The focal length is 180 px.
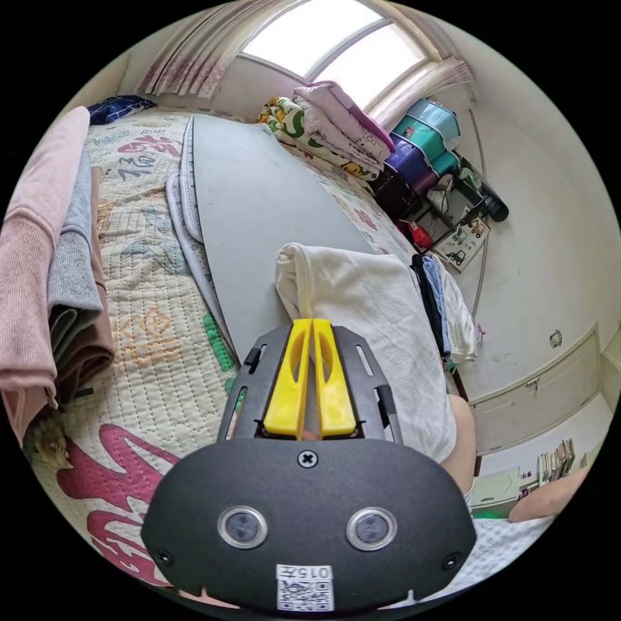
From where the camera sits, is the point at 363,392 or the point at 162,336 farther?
the point at 162,336

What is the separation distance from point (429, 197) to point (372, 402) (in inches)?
100.44

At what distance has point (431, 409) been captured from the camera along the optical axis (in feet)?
0.751

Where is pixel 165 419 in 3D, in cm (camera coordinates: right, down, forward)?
(-13.3, 9.3, 11.7)

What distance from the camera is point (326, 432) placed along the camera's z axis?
0.060 m

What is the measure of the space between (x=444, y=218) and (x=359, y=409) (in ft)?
8.598

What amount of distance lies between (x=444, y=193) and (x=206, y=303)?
251.9 centimetres

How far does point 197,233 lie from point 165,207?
0.352 ft

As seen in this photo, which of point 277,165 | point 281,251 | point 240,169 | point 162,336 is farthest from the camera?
point 277,165

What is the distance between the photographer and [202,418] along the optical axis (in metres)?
0.137

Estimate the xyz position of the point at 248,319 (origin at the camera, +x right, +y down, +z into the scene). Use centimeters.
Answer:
(-7.0, 0.2, 19.6)

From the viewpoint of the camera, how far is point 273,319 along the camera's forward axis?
215 millimetres

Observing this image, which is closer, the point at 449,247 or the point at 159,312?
the point at 159,312

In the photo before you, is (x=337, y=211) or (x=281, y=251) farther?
(x=337, y=211)

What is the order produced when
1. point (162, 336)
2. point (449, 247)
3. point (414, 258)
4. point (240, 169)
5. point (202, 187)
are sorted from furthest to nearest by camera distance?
1. point (449, 247)
2. point (414, 258)
3. point (240, 169)
4. point (202, 187)
5. point (162, 336)

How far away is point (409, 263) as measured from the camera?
0.848 metres

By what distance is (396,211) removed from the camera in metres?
1.906

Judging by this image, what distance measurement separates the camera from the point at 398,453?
45 millimetres

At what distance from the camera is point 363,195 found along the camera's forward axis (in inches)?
45.79

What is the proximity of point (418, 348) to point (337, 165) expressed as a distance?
147.7cm

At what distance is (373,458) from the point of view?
0.147 feet

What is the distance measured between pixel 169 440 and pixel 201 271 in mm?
193

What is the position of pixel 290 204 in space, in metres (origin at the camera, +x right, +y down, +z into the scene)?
(-0.050, -0.269, 0.384)
